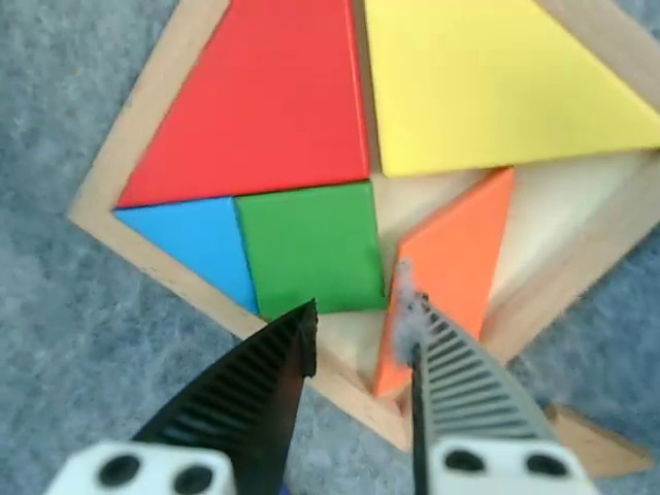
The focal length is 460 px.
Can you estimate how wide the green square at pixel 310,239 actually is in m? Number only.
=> 0.035
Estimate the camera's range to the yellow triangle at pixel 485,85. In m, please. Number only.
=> 0.105
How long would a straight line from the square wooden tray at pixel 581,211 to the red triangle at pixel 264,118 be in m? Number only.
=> 0.083
